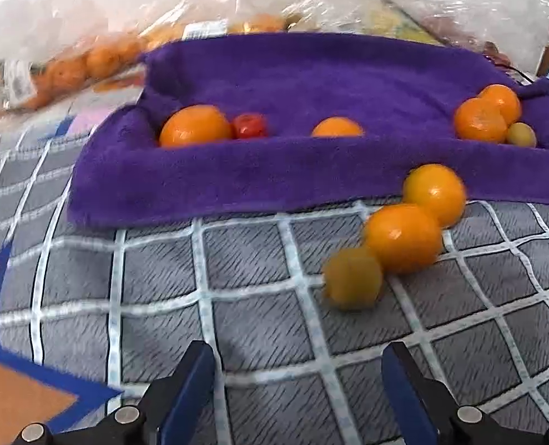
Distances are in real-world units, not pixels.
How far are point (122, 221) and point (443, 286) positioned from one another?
160 millimetres

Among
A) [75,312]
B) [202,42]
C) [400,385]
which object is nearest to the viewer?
[400,385]

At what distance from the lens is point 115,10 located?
35.4 centimetres

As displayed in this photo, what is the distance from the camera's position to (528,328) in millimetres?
124

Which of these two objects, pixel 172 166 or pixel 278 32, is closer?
pixel 172 166

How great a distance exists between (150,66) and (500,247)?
0.26 metres

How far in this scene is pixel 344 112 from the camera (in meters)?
0.24

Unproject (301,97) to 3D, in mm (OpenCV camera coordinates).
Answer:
(20, -100, 258)

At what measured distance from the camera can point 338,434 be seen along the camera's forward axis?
9.8 cm

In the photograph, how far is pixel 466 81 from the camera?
0.30 m

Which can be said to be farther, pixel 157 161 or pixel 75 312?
pixel 157 161

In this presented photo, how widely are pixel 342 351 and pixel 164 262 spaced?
0.09 meters

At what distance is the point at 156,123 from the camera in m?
0.19

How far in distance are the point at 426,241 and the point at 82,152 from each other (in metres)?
0.18

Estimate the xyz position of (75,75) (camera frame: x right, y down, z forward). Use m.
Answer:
(-0.222, -0.170, 0.308)

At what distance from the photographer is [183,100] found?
0.25 meters

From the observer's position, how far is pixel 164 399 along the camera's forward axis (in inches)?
3.01

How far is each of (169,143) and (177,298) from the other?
0.282 ft

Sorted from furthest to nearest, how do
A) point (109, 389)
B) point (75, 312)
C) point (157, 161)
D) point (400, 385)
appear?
point (157, 161) → point (75, 312) → point (109, 389) → point (400, 385)

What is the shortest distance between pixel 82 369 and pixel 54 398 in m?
0.02

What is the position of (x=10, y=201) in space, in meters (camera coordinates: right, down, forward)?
(-0.185, -0.021, 0.187)

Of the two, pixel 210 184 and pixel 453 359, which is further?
pixel 210 184

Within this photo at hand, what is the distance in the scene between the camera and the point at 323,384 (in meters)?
0.11
